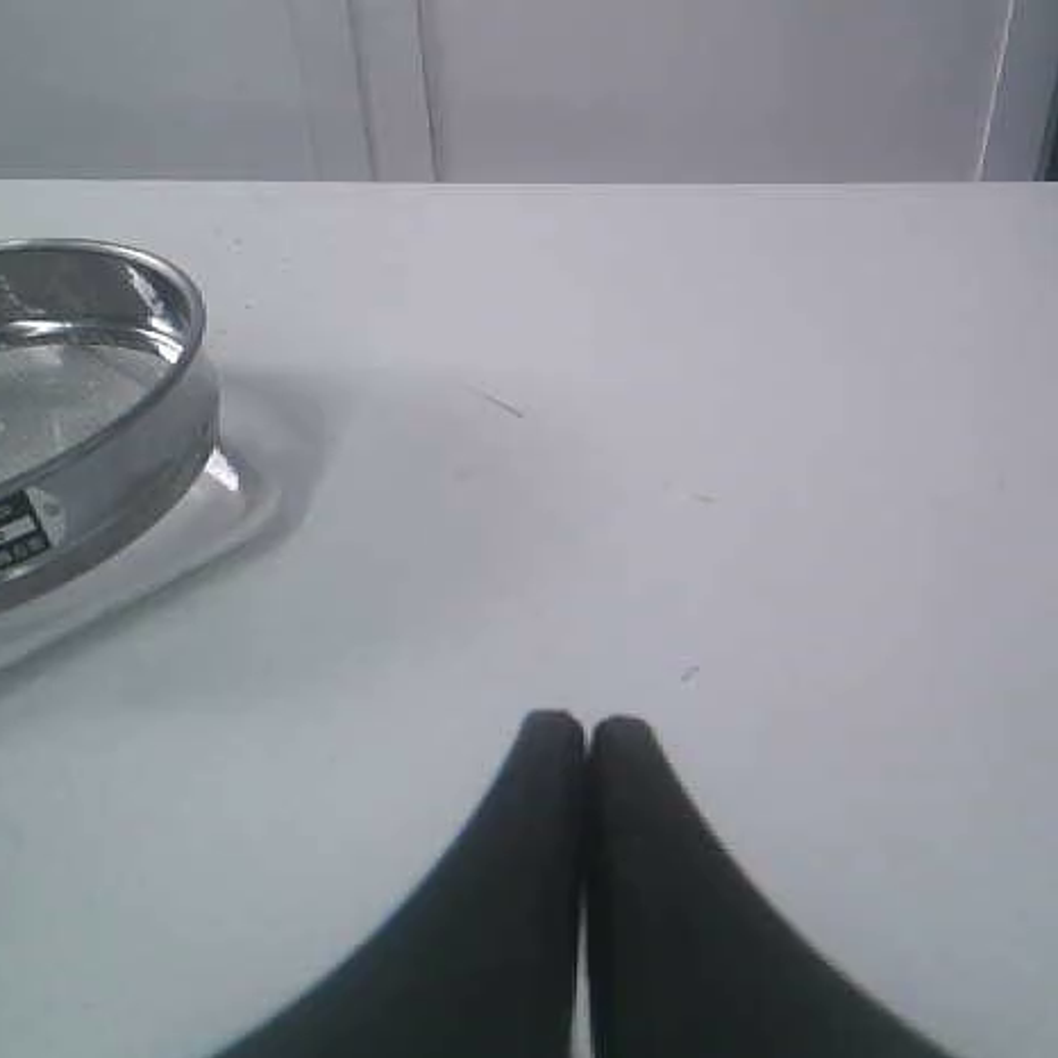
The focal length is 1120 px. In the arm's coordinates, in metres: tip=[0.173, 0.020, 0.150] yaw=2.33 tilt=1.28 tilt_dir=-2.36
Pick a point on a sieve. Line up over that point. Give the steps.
Sieve: pixel (23, 418)
Where the gripper would land: below the picture
Gap right in the picture ≈ -0.245 m
Gap up in the picture ≈ 0.322 m
Picture right, in the arm's axes = (cos(yaw), sin(yaw)) = (cos(2.33), sin(2.33)) = (-0.688, 0.725)
Picture up, in the arm's axes = (-sin(yaw), cos(yaw)) = (-0.725, -0.688)
Move = gap right × picture right + gap up × picture up = -0.245 × (-0.688, 0.725) + 0.322 × (-0.725, -0.688) = (-0.065, -0.399) m
Target = tip + move = (0.173, 0.020) + (-0.065, -0.399) = (0.108, -0.379) m
Length of the move = √((-0.065)² + (-0.399)²) = 0.404 m
Lined up to begin with (within 0.02 m)? 0.404 ≥ 0.02, so no
